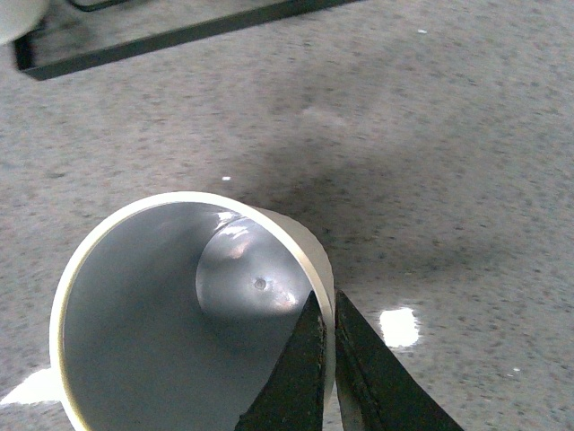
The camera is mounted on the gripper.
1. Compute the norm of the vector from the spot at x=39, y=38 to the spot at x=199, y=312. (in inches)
8.1 inches.
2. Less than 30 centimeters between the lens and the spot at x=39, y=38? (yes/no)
Yes.
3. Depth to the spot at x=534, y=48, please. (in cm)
18.9 centimeters.
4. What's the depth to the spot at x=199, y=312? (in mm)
167 millimeters.
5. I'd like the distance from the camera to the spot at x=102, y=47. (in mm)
220 millimeters.
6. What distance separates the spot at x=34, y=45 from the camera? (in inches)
8.9 inches.
